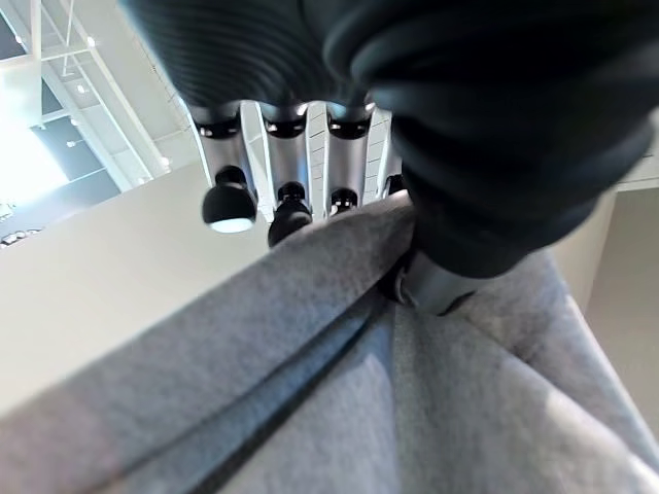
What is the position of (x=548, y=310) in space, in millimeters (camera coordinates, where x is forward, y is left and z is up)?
(65, -43, -9)

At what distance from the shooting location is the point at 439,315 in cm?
9.2

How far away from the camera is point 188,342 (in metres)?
0.067

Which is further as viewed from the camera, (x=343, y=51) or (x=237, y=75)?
(x=237, y=75)

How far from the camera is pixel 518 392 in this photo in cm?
7.2

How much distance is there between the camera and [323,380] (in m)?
0.076

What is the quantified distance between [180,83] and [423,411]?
0.113 metres

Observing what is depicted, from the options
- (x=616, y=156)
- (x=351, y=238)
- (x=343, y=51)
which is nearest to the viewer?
(x=616, y=156)

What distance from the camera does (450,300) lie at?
0.085 meters

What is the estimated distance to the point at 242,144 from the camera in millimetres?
142

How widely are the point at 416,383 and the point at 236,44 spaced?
94 millimetres

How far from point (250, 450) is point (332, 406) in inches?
0.74

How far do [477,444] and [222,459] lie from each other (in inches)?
2.11

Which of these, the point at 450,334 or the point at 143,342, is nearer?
the point at 143,342

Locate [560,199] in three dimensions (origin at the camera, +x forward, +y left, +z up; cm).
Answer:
(4.5, -3.1, 0.9)

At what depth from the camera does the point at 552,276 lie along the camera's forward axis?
6.7 cm

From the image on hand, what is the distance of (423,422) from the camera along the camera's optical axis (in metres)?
0.077

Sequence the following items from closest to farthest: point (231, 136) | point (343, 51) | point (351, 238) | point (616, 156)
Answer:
point (616, 156)
point (343, 51)
point (351, 238)
point (231, 136)

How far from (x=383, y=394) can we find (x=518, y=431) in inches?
1.15

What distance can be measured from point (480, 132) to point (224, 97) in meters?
0.083

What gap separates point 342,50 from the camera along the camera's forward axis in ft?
0.208

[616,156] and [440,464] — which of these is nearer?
[616,156]

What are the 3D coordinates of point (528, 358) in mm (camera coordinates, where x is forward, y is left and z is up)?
(77, -46, -22)
